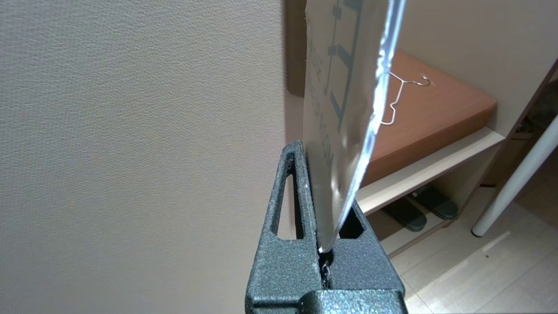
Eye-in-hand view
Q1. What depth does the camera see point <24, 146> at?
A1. It's about 13.8 centimeters away.

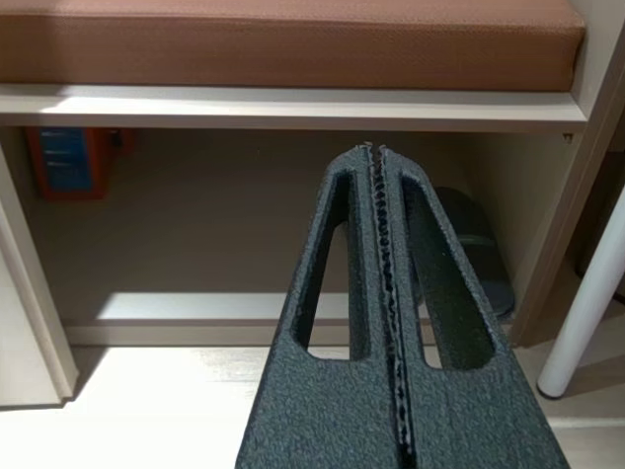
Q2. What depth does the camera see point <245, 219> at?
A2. It's about 108.7 centimeters away.

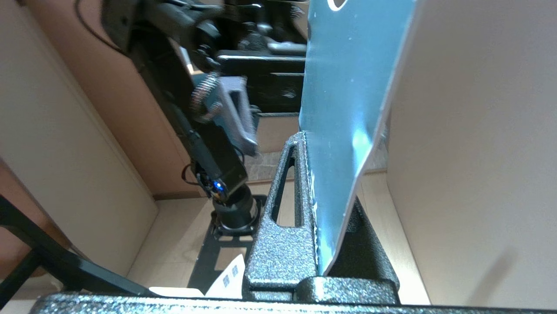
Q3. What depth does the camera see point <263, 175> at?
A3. It's about 121.2 centimeters away.

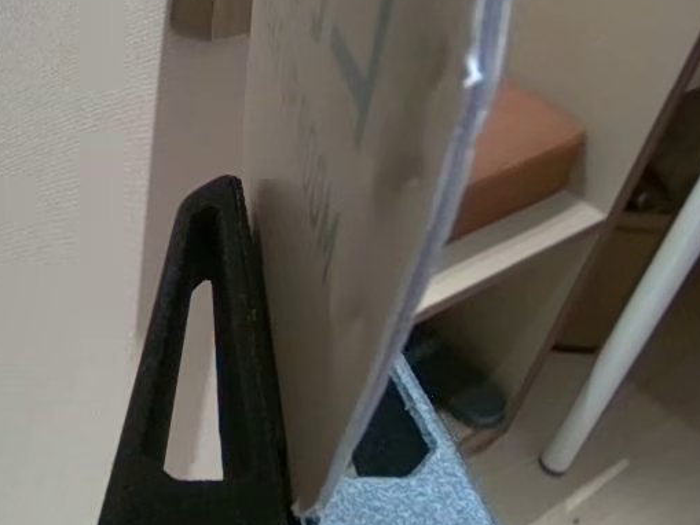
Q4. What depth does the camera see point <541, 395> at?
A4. It's about 144.5 centimeters away.

